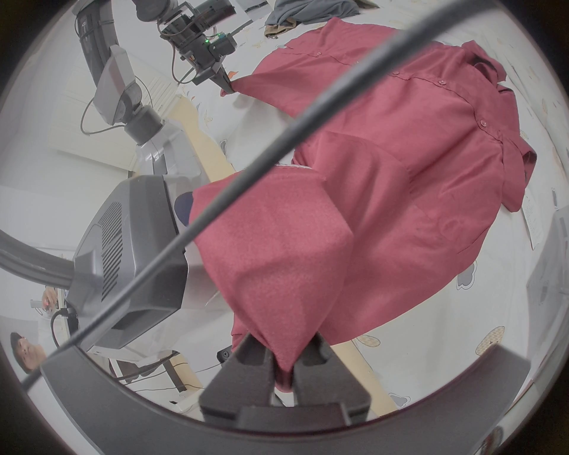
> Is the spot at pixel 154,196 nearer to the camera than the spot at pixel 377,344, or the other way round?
the spot at pixel 154,196
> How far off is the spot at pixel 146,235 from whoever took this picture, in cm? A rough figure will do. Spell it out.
eleven centimetres
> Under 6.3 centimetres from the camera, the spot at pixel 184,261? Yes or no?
no
